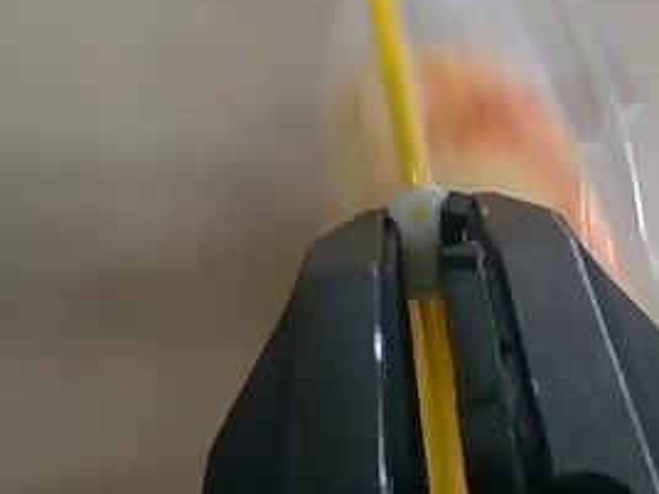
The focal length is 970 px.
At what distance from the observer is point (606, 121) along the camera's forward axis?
279mm

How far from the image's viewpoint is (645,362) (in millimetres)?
70

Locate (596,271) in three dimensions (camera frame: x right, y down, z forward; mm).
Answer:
(21, 2, 78)

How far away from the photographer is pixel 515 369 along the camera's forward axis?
0.235ft

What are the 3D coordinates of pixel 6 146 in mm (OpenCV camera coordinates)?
(-52, -16, 156)

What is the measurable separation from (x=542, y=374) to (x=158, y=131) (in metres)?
0.122

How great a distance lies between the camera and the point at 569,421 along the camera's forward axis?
0.066 metres

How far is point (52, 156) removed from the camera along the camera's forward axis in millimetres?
161

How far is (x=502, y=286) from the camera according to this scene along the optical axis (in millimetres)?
78

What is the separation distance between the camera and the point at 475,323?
0.075 meters

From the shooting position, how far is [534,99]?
15.1 centimetres

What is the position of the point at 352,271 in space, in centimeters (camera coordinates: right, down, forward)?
(0.2, 0.2, 8.2)

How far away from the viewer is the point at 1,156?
15.5cm
